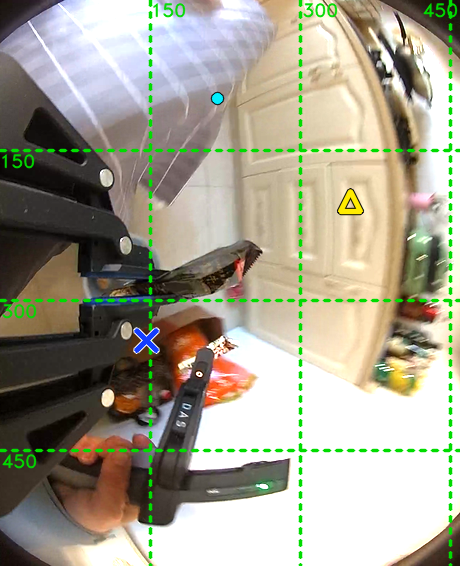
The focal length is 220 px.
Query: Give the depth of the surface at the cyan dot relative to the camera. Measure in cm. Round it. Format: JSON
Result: {"value_cm": 15}
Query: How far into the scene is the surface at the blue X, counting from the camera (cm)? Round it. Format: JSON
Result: {"value_cm": 79}
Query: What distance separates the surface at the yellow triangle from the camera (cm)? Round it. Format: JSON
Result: {"value_cm": 59}
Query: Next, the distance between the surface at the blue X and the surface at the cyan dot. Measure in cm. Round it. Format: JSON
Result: {"value_cm": 81}
